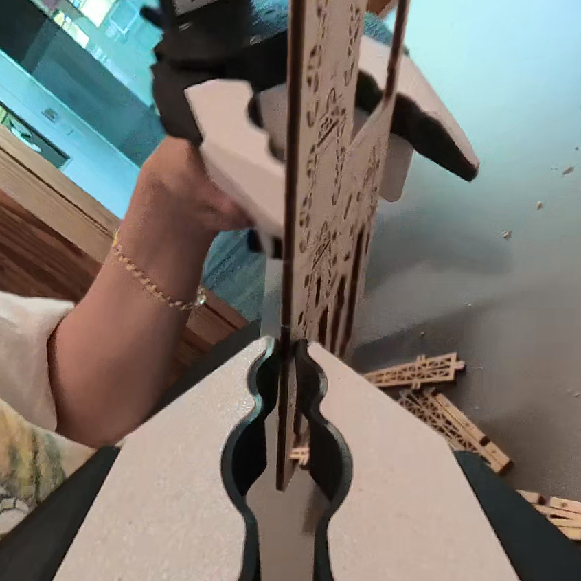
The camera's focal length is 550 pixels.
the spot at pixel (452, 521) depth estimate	7.6 cm
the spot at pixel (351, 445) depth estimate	9.2 cm
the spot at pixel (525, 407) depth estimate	16.5 cm
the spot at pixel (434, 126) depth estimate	20.9 cm
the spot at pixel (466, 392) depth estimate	18.7 cm
